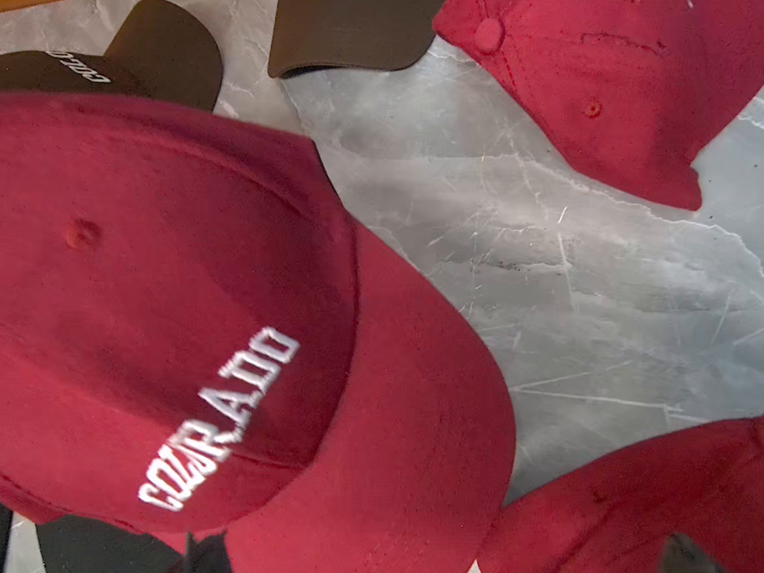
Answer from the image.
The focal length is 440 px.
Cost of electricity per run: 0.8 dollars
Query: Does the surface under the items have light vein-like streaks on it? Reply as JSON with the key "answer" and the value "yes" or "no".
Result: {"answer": "yes"}
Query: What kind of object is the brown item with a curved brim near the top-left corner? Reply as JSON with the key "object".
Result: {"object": "cap"}
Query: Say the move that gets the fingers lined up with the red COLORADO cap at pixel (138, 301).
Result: left 9.4 cm; up 3.1 cm
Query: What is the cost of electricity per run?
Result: 0.8 dollars
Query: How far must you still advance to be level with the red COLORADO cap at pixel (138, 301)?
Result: 5.6 cm
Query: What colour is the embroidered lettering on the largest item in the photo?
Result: White
